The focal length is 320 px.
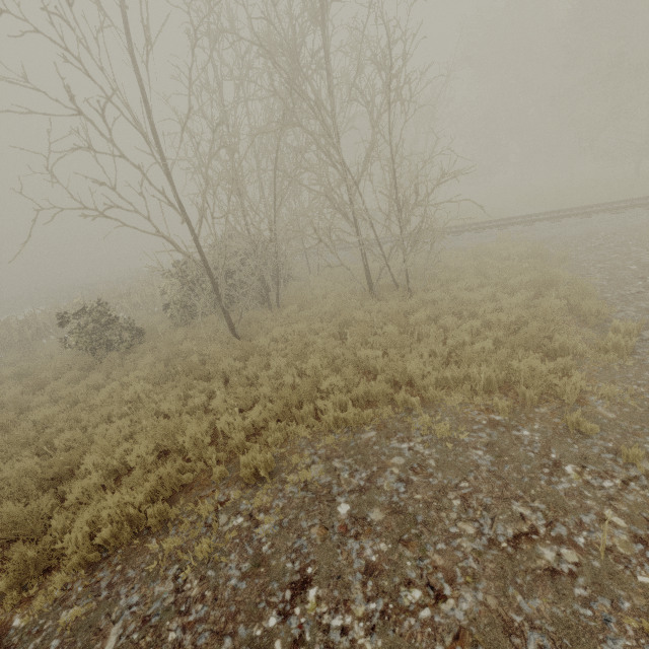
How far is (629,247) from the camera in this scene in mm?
11250

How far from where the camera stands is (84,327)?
11.1 metres

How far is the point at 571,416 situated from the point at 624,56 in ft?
72.5

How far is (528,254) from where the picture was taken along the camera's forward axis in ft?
39.8

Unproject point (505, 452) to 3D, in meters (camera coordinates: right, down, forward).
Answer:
(2.60, 1.84, 4.66)

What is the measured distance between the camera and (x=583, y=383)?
4.96m

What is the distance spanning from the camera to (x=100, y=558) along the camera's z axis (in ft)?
14.8

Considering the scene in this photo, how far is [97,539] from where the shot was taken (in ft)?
14.8

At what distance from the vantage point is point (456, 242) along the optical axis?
1573 centimetres

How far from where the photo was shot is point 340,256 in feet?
63.1

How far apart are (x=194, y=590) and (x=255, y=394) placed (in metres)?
3.65

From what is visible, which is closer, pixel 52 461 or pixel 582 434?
pixel 582 434

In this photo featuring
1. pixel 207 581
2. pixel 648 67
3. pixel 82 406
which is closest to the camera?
pixel 207 581

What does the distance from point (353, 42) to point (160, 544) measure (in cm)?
1813

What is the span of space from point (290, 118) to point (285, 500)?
402 inches

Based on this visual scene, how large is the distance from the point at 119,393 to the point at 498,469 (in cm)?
860

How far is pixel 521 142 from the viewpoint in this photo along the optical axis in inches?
1350

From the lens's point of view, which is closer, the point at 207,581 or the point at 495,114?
the point at 207,581

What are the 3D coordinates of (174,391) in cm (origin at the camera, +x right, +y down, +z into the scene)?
(-347, 156, 752)

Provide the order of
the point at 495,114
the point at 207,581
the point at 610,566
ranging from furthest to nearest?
the point at 495,114
the point at 207,581
the point at 610,566

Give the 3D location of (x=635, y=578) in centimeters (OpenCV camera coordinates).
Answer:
(293, 239, 306)
